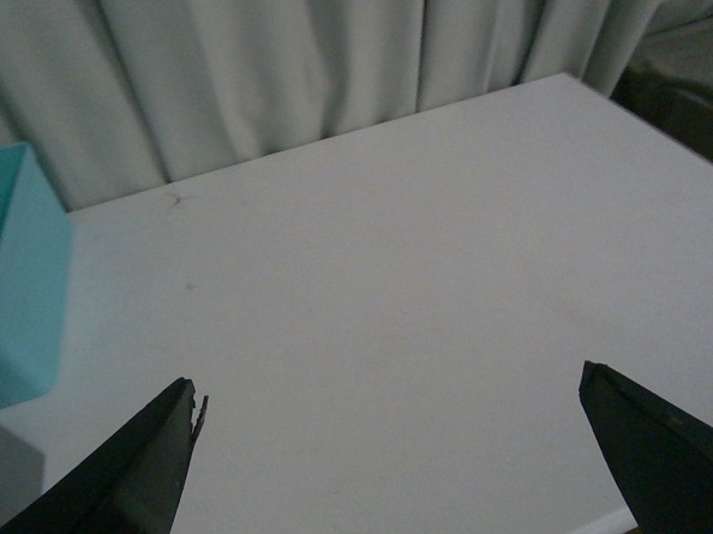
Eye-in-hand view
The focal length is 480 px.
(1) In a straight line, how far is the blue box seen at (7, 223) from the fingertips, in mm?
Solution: ~379 mm
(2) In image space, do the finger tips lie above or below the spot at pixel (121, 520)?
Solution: above
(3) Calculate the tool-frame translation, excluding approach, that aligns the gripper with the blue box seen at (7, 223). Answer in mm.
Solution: 260 mm to the left / 81 mm down
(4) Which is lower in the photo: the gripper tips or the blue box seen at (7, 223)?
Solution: the gripper tips
